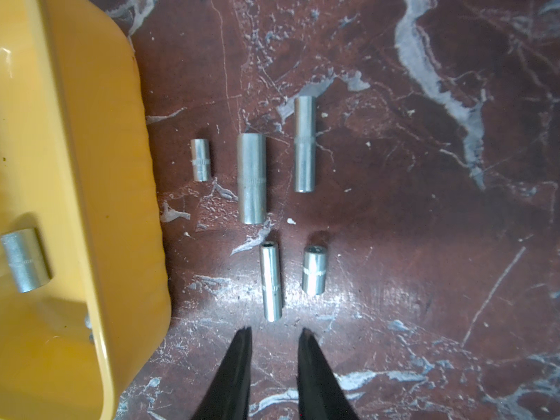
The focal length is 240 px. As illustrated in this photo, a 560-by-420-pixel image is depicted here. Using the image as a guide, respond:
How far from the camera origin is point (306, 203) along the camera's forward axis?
5.67 inches

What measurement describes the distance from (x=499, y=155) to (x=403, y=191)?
4.5 cm

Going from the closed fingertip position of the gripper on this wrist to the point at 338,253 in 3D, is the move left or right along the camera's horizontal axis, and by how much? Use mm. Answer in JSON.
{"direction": "right", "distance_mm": 38}

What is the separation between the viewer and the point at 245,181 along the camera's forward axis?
13.5 cm

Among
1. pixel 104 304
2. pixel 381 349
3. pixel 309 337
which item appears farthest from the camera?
pixel 381 349

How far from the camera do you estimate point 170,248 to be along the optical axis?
171 mm

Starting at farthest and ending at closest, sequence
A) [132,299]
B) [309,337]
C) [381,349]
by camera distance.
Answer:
[381,349]
[132,299]
[309,337]

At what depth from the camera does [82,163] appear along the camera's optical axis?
0.102 metres

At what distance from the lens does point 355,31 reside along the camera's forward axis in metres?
0.122

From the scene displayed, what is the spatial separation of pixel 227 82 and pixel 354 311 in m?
0.153

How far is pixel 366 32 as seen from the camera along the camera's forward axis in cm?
12.1

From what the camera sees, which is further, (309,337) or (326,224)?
(326,224)

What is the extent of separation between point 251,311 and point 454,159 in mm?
149

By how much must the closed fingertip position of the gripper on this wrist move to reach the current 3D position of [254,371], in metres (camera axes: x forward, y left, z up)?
(0.080, 0.017, -0.062)

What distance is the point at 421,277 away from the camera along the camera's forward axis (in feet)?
0.453

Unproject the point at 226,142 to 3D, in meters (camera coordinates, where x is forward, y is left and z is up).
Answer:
(0.147, 0.034, 0.040)

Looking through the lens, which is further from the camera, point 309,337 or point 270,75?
point 270,75

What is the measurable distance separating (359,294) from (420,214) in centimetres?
5.6

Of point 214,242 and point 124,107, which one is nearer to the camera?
point 124,107

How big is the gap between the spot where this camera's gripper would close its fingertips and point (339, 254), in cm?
6.8

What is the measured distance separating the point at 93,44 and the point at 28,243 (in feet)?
0.544

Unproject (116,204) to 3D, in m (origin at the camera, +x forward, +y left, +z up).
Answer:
(0.123, 0.088, 0.003)

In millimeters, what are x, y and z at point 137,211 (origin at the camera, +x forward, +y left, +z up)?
(140, 87, -1)

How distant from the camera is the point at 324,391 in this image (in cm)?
6.5

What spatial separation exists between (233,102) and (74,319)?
0.723ft

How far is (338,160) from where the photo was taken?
0.445ft

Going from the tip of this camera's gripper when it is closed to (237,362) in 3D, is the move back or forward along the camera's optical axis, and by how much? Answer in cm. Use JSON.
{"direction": "back", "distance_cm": 2.1}
